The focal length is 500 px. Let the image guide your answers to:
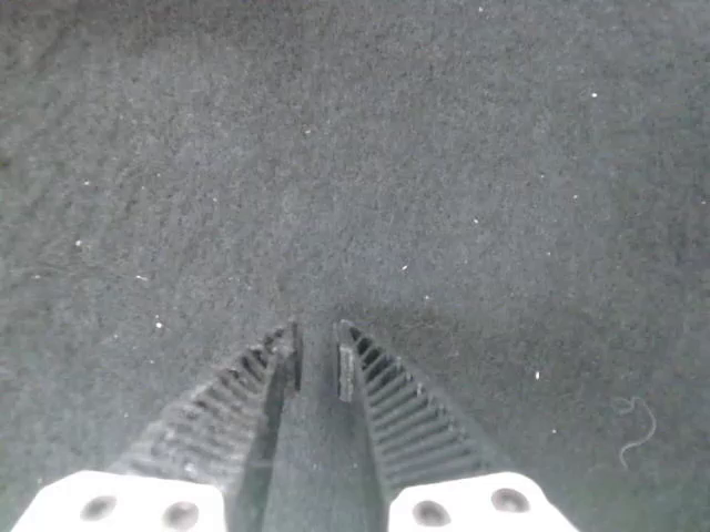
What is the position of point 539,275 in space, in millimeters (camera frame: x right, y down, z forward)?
(51, 4, 136)

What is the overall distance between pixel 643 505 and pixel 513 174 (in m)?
0.093

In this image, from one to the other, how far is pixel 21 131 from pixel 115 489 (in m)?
0.114

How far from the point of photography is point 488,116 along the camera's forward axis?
14.0cm

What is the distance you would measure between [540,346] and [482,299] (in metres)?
0.019

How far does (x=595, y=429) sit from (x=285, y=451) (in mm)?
81

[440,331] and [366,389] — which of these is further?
[440,331]

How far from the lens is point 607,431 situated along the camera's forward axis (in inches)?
5.19

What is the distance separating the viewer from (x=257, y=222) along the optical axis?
0.138 metres

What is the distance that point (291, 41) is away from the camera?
0.142 m

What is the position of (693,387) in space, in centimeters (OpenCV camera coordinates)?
(9.0, 3.3, 13.2)

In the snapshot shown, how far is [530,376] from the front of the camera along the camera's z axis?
0.438ft

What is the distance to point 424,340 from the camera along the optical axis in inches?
5.31

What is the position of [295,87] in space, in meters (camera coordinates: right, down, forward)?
(-0.015, -0.048, 0.141)

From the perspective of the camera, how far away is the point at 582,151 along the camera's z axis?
0.139 metres

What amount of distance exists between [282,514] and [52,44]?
0.144 meters

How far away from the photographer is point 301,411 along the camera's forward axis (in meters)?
0.130

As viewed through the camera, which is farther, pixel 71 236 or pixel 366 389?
pixel 71 236

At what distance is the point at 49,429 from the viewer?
137mm

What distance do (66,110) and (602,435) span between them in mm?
170
